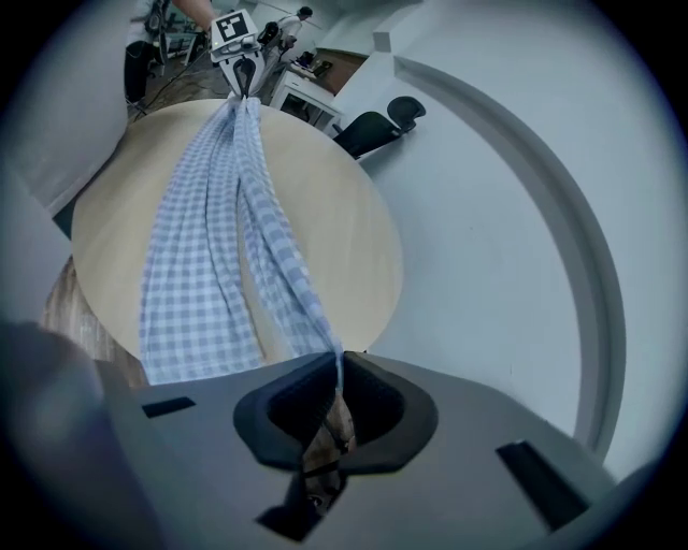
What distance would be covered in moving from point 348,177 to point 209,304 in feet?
2.031

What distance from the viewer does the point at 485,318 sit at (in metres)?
0.596

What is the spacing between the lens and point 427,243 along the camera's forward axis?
2.741 ft

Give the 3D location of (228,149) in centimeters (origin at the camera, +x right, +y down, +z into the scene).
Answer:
(-28.0, -30.3, 29.6)

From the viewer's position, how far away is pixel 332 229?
41.3 centimetres

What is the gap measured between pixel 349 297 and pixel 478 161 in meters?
0.951

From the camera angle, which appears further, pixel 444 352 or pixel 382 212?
pixel 444 352

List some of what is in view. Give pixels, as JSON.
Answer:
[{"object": "fabric", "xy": [275, 248]}]

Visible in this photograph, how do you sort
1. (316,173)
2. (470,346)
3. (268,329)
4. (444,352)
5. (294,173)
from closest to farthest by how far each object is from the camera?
(268,329)
(294,173)
(316,173)
(470,346)
(444,352)

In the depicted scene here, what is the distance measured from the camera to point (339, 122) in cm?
121.3

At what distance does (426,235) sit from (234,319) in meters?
0.929

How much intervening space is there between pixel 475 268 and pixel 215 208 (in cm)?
95.5

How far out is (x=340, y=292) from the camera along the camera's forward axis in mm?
349

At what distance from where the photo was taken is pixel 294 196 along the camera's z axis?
37.5cm

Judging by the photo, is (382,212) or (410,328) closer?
(382,212)

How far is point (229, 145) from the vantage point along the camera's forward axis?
0.303 meters

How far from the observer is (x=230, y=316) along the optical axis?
204 millimetres

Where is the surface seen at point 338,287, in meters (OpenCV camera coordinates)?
(-0.009, 0.032, 0.352)
